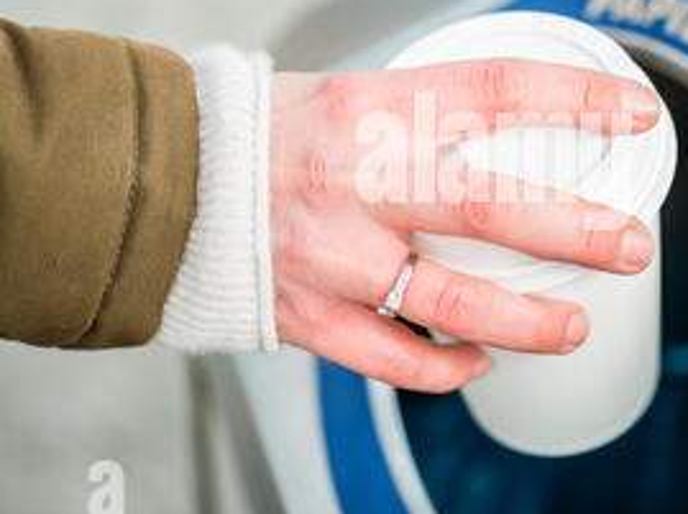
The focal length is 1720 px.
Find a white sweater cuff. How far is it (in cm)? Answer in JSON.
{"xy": [228, 213], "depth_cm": 50.5}
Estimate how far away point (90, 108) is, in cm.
50.1
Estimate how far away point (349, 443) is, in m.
0.578
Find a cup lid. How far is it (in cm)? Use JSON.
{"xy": [548, 147], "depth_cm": 49.0}
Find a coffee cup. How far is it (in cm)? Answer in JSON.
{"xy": [609, 303], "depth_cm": 51.5}
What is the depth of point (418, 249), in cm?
52.0
